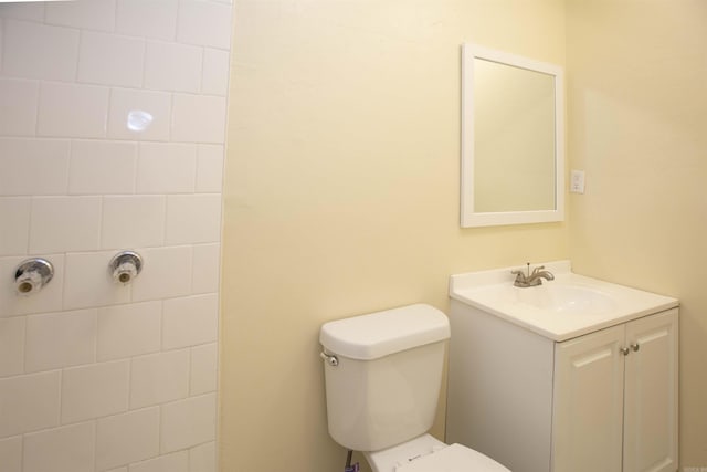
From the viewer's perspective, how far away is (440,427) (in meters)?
1.46

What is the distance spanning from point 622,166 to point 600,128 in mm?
210

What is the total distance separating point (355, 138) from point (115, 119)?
0.73 metres

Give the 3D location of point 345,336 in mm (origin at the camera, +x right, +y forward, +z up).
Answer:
(-27, 1098, -328)

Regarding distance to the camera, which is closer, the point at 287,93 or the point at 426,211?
the point at 287,93

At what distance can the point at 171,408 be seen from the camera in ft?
3.06

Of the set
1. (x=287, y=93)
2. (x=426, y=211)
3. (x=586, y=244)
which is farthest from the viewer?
(x=586, y=244)

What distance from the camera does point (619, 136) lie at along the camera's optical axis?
1.54 meters

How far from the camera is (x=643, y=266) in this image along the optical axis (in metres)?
1.48

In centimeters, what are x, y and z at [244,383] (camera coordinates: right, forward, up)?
(-36, 110, -48)

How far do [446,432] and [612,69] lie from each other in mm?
1815

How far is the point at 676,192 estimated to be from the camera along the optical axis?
54.1 inches

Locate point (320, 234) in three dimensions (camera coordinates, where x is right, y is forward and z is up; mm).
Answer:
(-117, 1211, 4)

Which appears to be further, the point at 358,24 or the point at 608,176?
the point at 608,176

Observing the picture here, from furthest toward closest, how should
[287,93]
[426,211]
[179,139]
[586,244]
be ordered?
[586,244] → [426,211] → [287,93] → [179,139]

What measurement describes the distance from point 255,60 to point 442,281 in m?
1.10

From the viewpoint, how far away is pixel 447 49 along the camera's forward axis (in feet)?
4.65

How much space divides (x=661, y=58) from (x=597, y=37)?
0.32 m

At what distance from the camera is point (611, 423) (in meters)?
1.19

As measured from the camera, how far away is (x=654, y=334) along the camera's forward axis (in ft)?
4.30

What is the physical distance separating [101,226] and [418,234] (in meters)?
1.06

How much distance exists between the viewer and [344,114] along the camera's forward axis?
4.03 ft

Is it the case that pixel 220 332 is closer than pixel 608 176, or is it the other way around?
pixel 220 332
